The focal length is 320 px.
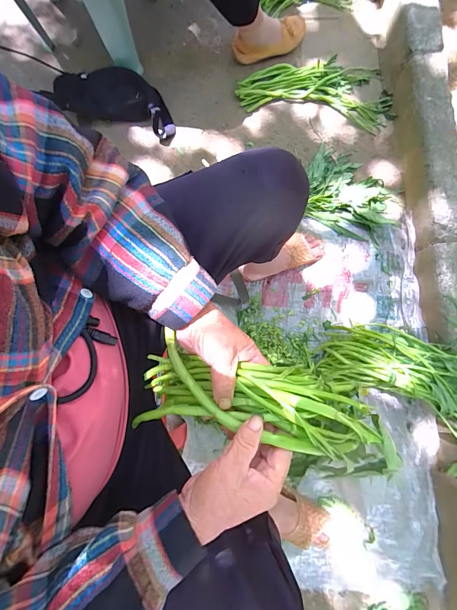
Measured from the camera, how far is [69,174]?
0.260 metres

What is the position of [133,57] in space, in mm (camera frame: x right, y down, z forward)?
(-257, -677, 772)

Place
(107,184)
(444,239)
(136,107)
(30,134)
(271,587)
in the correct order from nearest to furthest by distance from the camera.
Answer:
(30,134)
(107,184)
(271,587)
(444,239)
(136,107)

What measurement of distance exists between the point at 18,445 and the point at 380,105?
1.114 meters

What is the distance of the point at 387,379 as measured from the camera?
2.312ft

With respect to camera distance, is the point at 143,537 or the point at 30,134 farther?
the point at 143,537

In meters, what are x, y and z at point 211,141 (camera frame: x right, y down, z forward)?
(-0.048, -0.497, 0.879)

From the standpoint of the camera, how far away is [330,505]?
2.627 ft

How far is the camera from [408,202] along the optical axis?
0.824 metres

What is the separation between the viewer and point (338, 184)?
827mm

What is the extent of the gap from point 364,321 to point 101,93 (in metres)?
0.958

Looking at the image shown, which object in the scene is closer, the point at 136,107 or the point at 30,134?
the point at 30,134

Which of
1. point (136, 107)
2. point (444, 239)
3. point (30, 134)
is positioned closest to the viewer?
point (30, 134)

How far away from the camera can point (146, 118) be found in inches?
33.71

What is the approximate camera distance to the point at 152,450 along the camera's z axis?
438 mm

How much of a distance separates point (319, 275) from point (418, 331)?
0.887 feet

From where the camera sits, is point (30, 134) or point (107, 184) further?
point (107, 184)

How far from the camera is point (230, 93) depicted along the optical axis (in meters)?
0.863

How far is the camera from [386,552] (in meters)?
0.792

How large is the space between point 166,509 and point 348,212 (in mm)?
784

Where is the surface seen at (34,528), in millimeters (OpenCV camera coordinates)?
(-160, 178, 289)

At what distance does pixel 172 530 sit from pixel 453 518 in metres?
0.803

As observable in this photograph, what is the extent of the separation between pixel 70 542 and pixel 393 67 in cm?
125.7
